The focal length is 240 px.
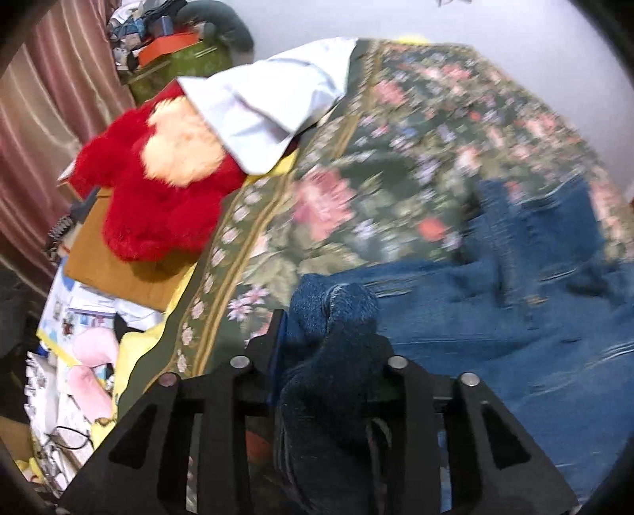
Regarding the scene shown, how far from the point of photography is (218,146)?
242mm

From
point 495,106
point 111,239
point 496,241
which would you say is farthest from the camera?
point 495,106

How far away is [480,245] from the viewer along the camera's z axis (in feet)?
0.477

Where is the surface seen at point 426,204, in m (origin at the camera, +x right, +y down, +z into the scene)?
(0.092, -0.043, 0.188)

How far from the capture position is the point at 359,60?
346mm

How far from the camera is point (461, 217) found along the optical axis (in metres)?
0.187

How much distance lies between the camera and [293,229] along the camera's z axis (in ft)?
0.549

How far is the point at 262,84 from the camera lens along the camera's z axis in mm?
290

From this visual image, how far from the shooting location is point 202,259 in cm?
16.5

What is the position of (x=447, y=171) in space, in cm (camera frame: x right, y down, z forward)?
(12.3, -7.9, 19.7)

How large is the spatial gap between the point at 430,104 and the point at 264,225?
30.4 centimetres

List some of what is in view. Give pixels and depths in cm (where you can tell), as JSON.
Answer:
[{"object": "white cloth", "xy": [269, 115], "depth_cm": 27.3}, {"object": "denim jacket", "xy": [515, 317]}, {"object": "bed", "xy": [357, 190], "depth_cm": 18.8}, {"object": "striped curtain", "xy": [35, 118]}, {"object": "red plush toy", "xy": [158, 197], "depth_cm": 20.9}]

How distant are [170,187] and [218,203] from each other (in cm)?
5.7

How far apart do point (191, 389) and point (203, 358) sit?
0.059m

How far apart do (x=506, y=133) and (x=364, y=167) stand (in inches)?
13.22

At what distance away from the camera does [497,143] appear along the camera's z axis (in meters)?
0.269

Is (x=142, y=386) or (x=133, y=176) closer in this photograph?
(x=142, y=386)

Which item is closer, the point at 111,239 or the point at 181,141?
the point at 111,239
